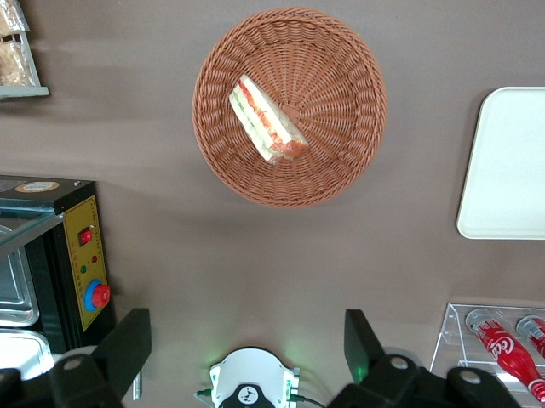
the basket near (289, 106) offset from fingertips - right by 3.9 centimetres / up by 15.2 centimetres / forward by 39.2 centimetres
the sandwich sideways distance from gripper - right by 0.2 centimetres
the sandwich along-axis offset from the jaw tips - 31.9 centimetres
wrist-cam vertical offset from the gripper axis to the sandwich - up by 12.3 centimetres
